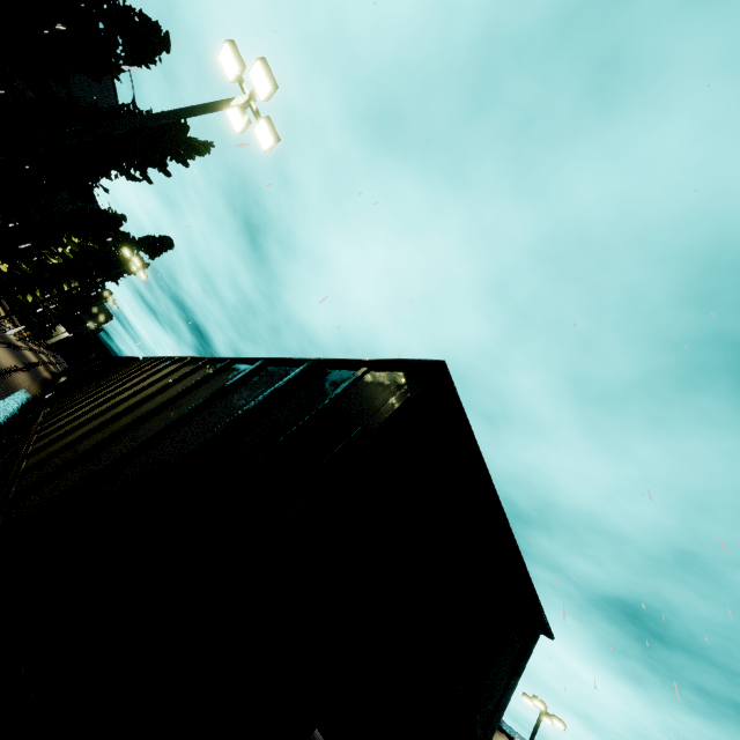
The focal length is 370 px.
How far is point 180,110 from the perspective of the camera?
8.90 meters

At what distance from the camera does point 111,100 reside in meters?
23.3

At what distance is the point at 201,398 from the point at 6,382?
831 inches

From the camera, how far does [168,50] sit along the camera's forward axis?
14633 mm

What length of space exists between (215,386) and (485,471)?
344 cm

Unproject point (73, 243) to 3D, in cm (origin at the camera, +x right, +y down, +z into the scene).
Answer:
(-1847, -789, 2305)

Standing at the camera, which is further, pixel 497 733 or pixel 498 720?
pixel 497 733

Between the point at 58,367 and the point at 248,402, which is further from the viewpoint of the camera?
the point at 58,367

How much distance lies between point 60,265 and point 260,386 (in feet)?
159

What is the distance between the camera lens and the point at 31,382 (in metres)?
26.9

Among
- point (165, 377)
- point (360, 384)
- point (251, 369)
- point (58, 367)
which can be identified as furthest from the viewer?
point (58, 367)

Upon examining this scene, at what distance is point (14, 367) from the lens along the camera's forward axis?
77.8 feet

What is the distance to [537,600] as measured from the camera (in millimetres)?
3229

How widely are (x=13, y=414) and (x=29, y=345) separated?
161ft

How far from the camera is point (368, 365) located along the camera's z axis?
2928 millimetres

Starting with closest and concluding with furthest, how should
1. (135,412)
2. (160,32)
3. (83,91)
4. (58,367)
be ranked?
(135,412) < (160,32) < (83,91) < (58,367)

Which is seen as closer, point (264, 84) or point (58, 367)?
point (264, 84)

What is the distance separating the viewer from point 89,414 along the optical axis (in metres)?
6.91

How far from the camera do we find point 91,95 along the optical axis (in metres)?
22.3

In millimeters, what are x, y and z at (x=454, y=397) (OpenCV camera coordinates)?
(558, 178, 2428)

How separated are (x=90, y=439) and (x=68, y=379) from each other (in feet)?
56.6

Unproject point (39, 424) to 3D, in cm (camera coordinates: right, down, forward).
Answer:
(-742, 124, 832)

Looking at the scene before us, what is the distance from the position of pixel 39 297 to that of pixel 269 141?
4966 centimetres
